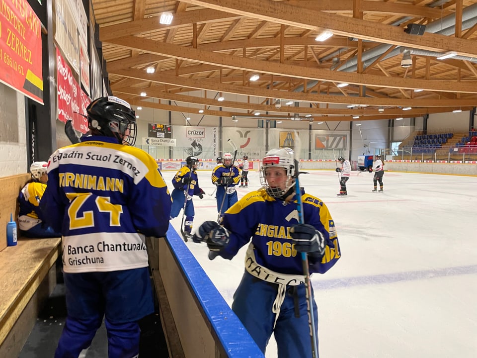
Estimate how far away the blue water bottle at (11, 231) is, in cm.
232.2
